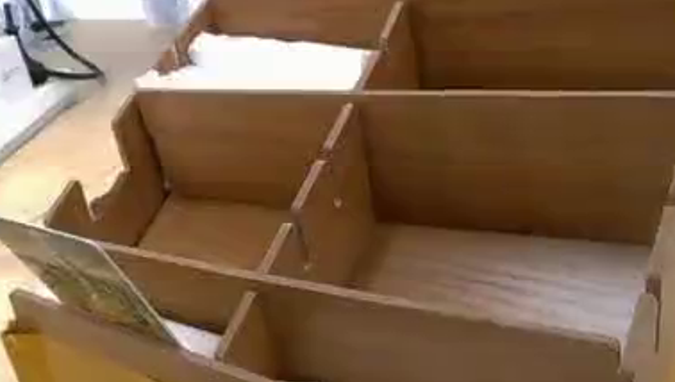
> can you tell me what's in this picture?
a brown wooden organizer with several open compartments sits on a light tabletop, with some white paper-like material in one section and a printed card leaning in another.
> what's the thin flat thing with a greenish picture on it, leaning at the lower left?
a printed card
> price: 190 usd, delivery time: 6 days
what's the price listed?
the listed price is 190 usd.
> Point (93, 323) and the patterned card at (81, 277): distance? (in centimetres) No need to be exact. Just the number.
2
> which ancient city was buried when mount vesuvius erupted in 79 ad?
pompeii was buried by the eruption, along with nearby herculaneum.
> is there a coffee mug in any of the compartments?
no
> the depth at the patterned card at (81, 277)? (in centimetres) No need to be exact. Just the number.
22
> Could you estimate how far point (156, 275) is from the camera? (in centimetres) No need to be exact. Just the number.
25
